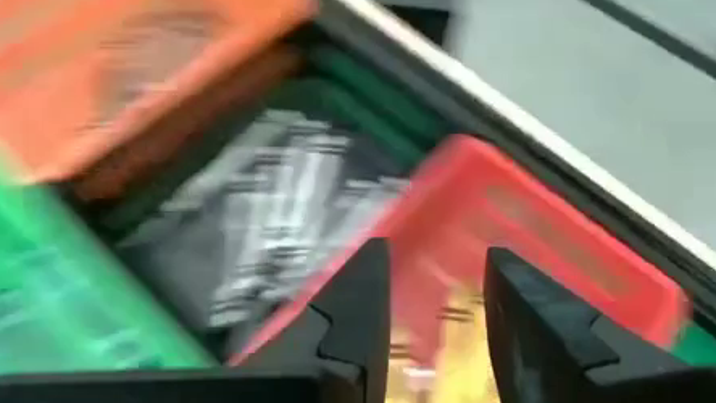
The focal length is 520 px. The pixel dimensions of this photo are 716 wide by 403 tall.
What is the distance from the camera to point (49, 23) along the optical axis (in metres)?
0.291

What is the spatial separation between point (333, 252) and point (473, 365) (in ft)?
0.283

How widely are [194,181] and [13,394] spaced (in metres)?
0.238

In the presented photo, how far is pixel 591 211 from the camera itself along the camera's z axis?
23.6cm

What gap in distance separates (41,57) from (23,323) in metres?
0.145

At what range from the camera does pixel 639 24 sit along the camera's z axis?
1427 millimetres

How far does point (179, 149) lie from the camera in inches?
10.58

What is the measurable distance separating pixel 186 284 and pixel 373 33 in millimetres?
167

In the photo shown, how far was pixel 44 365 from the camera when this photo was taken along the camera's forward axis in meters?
0.242

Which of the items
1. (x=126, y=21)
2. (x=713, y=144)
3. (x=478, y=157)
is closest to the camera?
(x=478, y=157)

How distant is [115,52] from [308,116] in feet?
0.394

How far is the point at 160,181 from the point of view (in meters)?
0.264

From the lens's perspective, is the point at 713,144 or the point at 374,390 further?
the point at 713,144

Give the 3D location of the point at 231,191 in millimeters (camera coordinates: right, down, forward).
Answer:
(-65, -6, 275)

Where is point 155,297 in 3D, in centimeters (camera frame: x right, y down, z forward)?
(-9.2, 4.4, 24.8)

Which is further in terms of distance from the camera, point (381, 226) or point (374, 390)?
point (381, 226)

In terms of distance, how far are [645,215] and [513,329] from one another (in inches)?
8.07

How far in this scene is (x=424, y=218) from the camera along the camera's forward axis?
0.815 ft

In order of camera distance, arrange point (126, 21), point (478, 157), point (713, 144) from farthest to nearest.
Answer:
1. point (713, 144)
2. point (126, 21)
3. point (478, 157)

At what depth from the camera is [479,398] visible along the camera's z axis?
9.11 inches

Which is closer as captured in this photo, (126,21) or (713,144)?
(126,21)

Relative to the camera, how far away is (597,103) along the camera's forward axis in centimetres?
127.9

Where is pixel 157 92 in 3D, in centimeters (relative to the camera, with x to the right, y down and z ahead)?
(-9.3, -5.1, 24.7)
